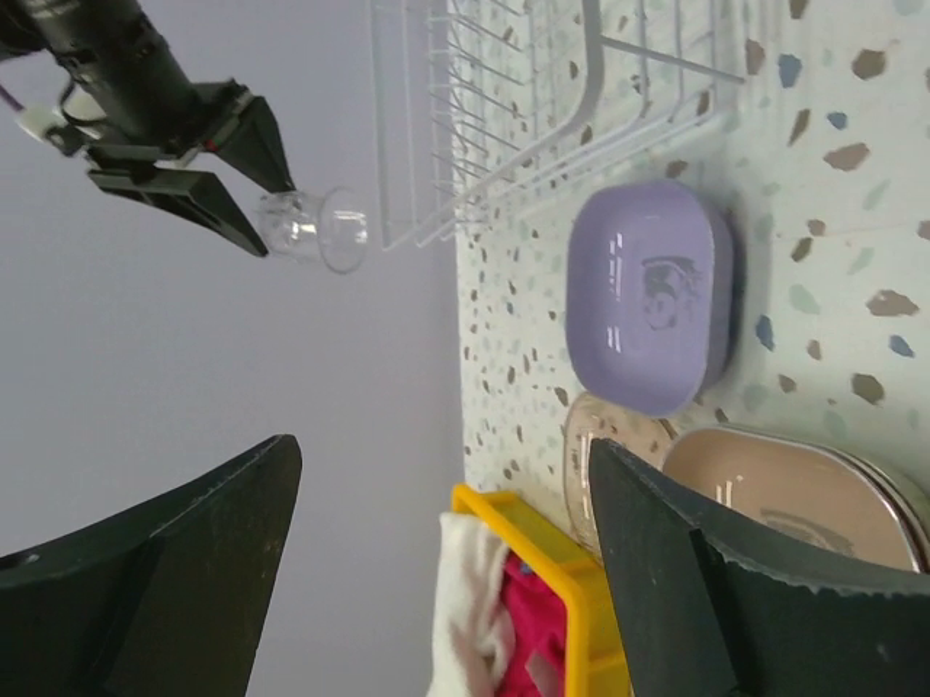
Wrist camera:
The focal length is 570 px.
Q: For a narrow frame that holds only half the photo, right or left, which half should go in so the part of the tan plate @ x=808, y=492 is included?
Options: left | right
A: right
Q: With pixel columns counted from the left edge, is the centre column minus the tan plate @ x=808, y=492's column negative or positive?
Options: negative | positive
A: negative
